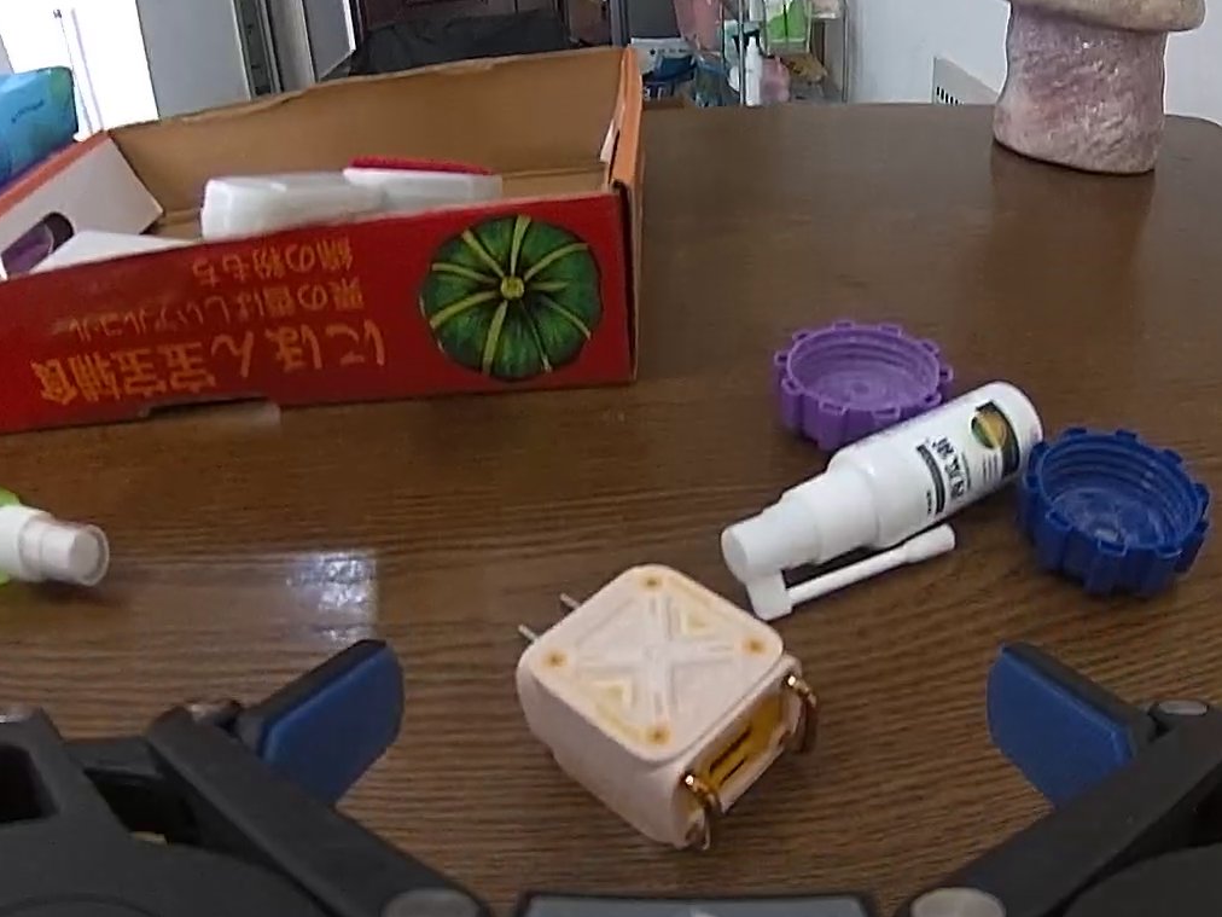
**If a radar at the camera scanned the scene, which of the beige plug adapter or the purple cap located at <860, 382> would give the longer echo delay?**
The purple cap.

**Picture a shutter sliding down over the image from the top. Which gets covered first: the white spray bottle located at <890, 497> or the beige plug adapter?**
The white spray bottle.

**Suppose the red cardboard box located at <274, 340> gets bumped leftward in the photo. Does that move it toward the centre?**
No.

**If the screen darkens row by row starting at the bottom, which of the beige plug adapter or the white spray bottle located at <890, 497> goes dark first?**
The beige plug adapter.

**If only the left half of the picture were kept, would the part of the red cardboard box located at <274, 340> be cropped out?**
No.

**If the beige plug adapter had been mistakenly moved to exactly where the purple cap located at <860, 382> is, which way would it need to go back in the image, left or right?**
Left.

